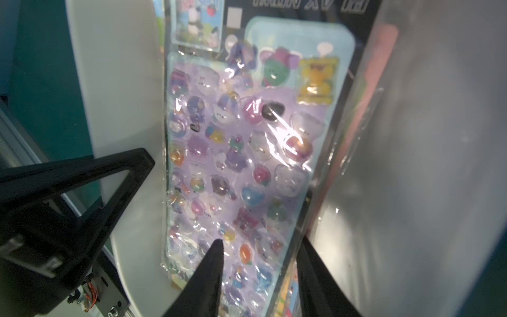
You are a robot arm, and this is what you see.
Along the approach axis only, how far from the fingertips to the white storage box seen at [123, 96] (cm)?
4.4 cm
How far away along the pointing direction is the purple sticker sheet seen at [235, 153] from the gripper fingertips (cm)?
2.8 cm
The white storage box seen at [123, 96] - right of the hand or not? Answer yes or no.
no
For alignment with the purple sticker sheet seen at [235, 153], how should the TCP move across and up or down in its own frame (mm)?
left: 15 mm and up: 43 mm
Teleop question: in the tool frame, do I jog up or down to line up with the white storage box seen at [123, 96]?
up
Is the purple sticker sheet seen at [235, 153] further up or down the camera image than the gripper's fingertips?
up
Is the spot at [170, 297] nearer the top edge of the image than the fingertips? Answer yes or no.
no
